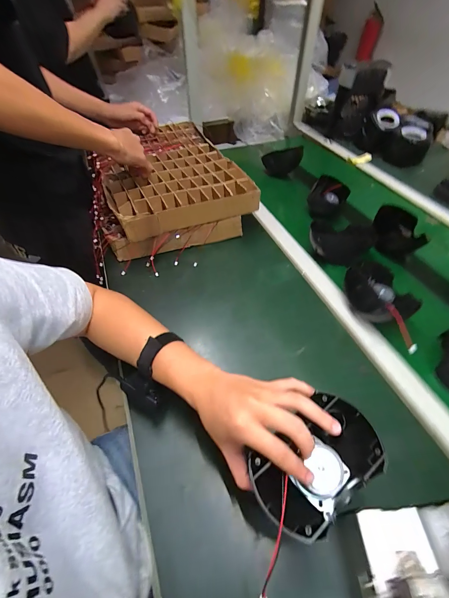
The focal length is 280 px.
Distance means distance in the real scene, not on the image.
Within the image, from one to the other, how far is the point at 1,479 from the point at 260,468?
216mm

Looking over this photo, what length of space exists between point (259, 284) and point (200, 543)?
41.4 centimetres

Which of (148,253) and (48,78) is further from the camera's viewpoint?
(48,78)

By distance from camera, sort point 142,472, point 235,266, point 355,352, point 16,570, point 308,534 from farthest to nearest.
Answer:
point 235,266, point 355,352, point 142,472, point 308,534, point 16,570

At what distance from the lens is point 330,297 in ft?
1.797

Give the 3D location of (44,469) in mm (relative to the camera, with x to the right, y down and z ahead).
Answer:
(-171, 163, 267)

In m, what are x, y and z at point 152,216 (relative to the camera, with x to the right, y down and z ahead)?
(-0.141, -0.163, 0.548)

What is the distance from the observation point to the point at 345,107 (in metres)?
1.079

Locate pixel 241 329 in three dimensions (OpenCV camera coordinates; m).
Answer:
(0.031, 0.057, 0.517)

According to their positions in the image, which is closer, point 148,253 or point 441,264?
point 148,253

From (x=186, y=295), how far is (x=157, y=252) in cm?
13.4

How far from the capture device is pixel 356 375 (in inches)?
17.96

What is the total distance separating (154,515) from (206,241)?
523mm

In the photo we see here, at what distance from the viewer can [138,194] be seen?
0.596 meters

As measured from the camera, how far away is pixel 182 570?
335mm

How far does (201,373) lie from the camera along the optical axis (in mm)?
348

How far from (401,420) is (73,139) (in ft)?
2.202

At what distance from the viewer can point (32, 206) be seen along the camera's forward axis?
65.9 centimetres

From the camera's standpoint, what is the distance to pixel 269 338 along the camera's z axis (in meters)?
0.502

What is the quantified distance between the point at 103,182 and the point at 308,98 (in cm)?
105.5

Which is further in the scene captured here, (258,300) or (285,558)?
(258,300)

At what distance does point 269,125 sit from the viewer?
1188 mm

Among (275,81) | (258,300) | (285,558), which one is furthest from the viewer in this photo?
(275,81)
